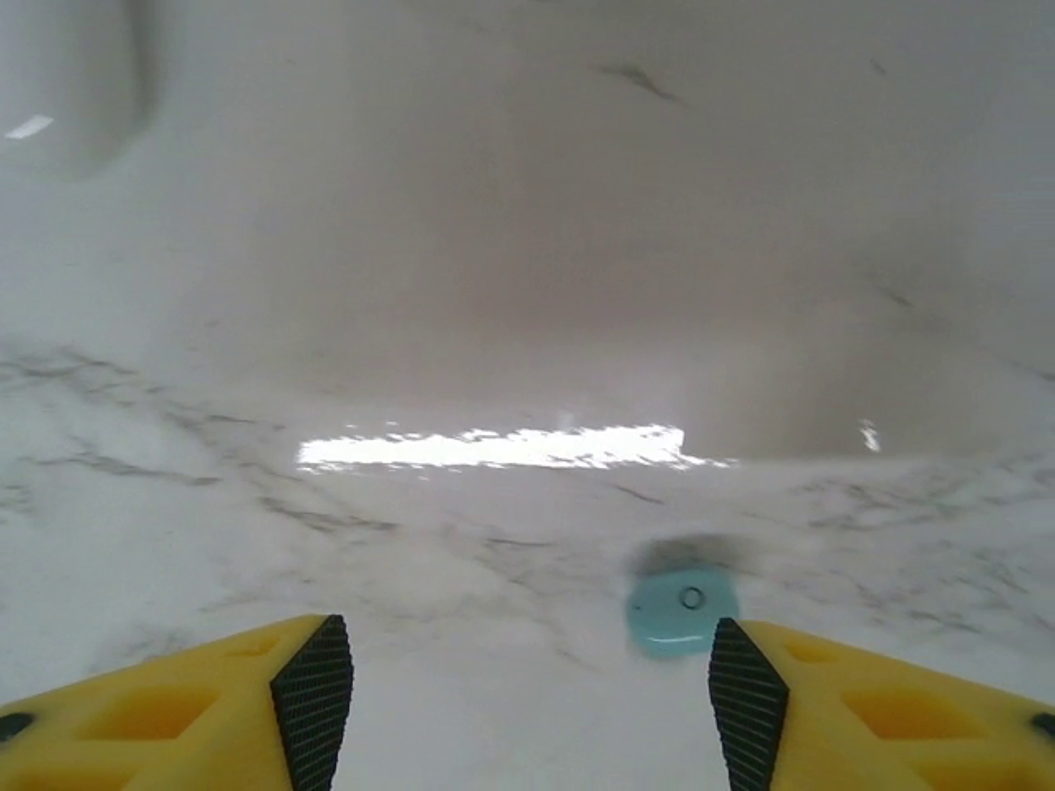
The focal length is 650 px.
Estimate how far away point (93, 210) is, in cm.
11.2
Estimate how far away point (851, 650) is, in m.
0.08
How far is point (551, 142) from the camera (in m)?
0.10
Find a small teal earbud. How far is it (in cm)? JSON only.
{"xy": [684, 610], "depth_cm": 11.7}
